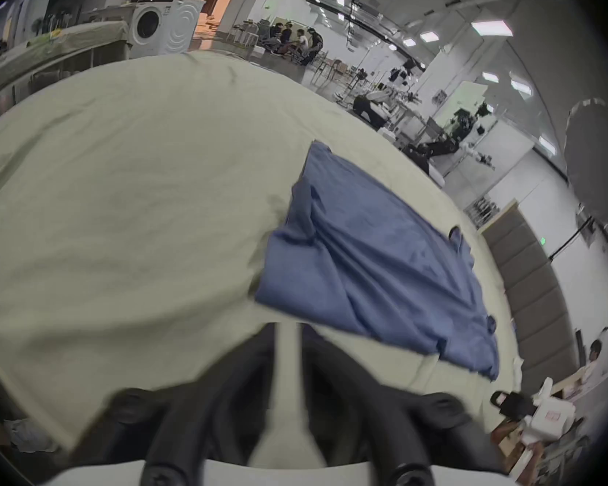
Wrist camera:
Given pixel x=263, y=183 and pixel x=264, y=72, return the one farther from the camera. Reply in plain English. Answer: Probably pixel x=264, y=72.
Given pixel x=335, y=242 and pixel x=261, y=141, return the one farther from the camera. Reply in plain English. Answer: Probably pixel x=261, y=141.
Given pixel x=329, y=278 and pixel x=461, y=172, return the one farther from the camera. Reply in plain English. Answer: Probably pixel x=461, y=172.
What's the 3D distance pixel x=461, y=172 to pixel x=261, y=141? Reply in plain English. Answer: Close to 3712 mm.
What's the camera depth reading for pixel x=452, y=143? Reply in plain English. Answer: The camera is 2035 mm from pixel x=452, y=143.
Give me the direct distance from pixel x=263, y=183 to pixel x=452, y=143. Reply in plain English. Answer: approx 2934 mm
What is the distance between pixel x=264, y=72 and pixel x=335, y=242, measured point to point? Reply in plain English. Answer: Just about 832 mm.
